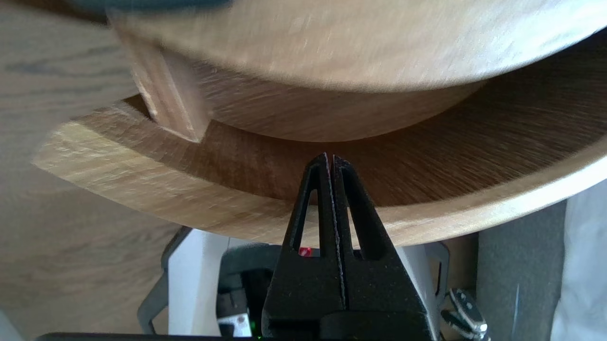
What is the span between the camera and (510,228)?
25.00 inches

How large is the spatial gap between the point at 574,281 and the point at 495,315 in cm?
26.4

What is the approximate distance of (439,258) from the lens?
2.025 feet

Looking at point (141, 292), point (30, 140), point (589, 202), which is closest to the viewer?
point (589, 202)

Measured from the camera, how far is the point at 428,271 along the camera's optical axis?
627 mm

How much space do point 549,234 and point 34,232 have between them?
104.6 cm

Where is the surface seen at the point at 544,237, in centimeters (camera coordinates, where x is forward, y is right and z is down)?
(55.5, 43.3, 11.4)

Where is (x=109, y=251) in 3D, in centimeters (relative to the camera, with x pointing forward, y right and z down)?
(73.7, -46.8, 18.6)

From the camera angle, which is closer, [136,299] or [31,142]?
[31,142]

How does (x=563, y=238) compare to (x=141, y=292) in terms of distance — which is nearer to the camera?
(x=563, y=238)

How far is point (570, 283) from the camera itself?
0.53 m

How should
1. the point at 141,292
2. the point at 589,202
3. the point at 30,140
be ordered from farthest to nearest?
the point at 141,292, the point at 30,140, the point at 589,202

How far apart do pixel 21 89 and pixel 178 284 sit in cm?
48.6

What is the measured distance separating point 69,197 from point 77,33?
343 mm

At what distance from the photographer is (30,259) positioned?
0.71 metres

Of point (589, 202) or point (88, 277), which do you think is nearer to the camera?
point (589, 202)

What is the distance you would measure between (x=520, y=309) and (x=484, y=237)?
0.16 metres

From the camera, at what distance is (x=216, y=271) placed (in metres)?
0.51

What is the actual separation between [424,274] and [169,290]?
0.48m

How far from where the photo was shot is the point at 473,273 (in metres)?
0.83

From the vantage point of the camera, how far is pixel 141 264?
763 mm

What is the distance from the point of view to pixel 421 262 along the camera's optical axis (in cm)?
61.1

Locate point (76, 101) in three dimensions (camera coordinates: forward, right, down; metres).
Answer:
(0.614, -0.456, -0.146)
